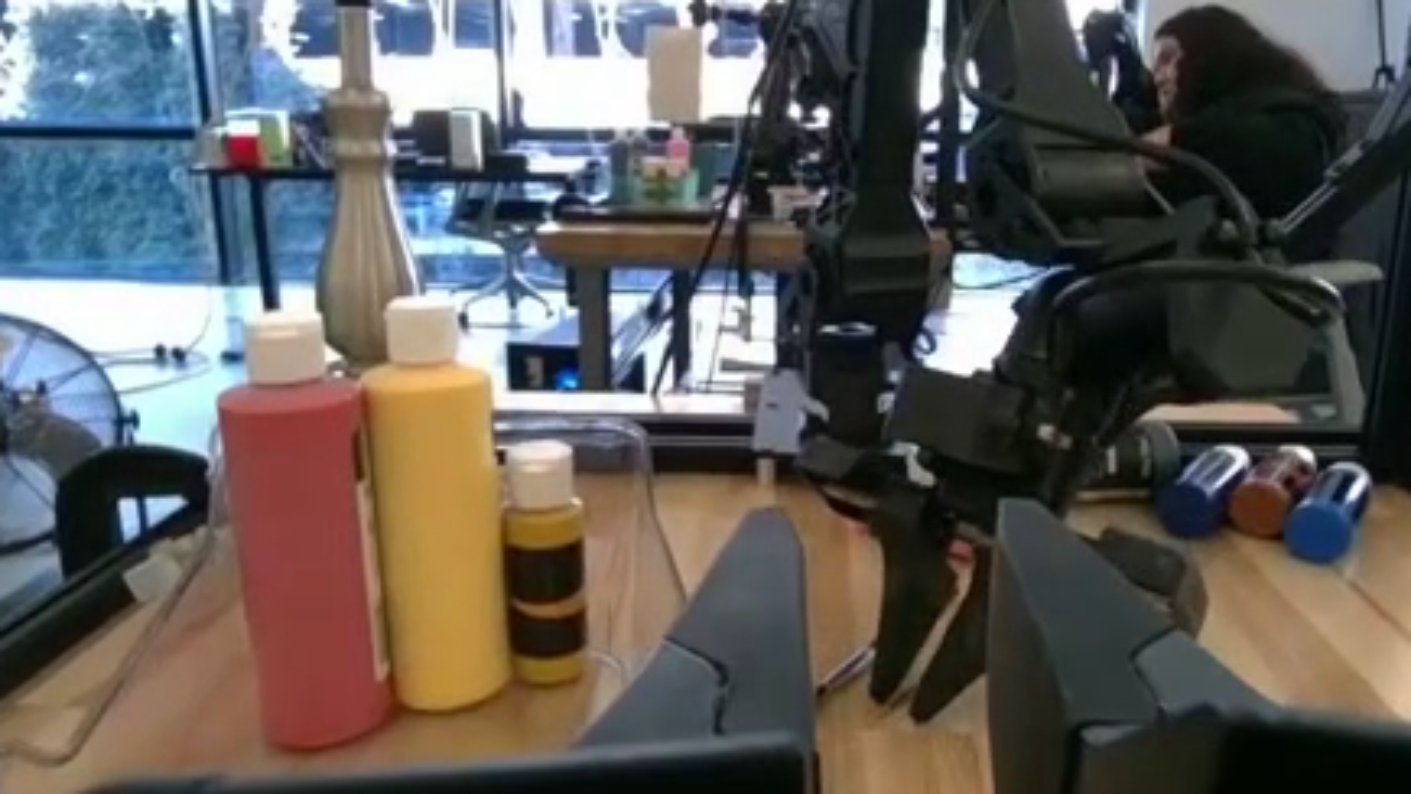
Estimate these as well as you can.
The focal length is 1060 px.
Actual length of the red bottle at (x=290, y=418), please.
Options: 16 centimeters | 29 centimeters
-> 16 centimeters
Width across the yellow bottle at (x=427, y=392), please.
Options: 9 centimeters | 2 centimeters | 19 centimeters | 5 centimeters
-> 5 centimeters
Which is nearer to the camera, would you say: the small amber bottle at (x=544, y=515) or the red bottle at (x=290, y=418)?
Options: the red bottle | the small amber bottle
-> the red bottle
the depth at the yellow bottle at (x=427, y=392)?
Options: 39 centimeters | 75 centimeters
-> 39 centimeters
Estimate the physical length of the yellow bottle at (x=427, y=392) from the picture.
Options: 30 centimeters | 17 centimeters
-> 17 centimeters
